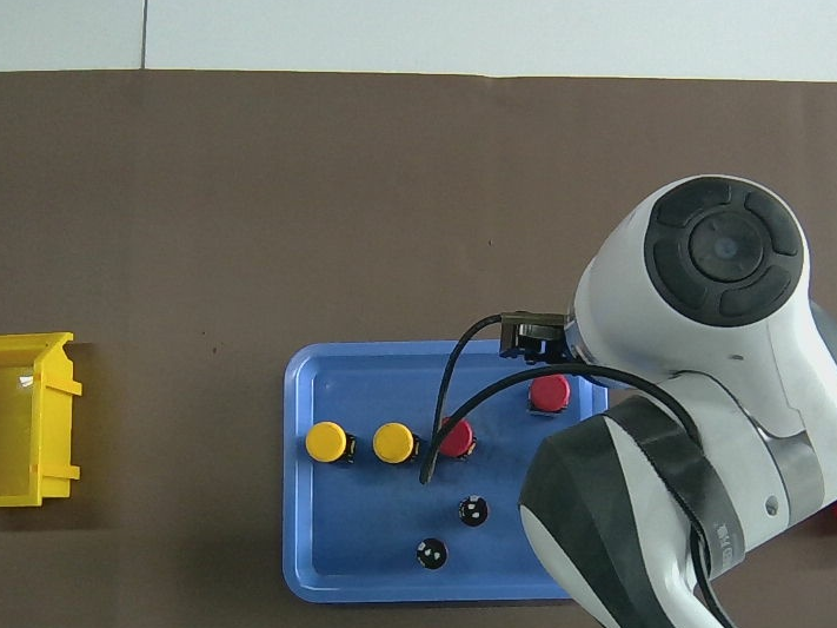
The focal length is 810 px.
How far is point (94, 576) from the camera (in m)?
0.839
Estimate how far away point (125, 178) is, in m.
0.884
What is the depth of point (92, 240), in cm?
87.9
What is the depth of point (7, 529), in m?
0.842
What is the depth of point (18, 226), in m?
0.882
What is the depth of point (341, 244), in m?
0.881
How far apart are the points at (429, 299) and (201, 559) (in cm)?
36.4
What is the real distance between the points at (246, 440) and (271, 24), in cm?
47.2
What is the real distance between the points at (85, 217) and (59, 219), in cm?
2.8
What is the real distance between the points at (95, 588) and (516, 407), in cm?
47.5
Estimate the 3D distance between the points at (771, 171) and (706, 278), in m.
0.634
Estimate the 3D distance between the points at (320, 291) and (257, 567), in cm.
30.1
